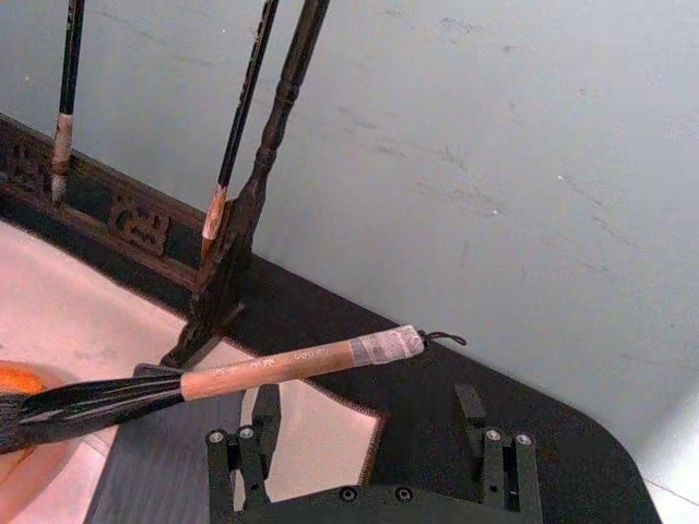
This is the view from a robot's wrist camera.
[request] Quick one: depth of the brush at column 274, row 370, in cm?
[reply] 21 cm
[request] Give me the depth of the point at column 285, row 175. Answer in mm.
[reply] 457 mm
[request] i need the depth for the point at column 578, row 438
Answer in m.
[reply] 0.40 m
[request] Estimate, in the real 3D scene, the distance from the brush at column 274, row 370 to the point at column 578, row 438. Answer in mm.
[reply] 342 mm
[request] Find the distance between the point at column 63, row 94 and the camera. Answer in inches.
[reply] 11 in
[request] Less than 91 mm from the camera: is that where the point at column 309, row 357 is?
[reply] No
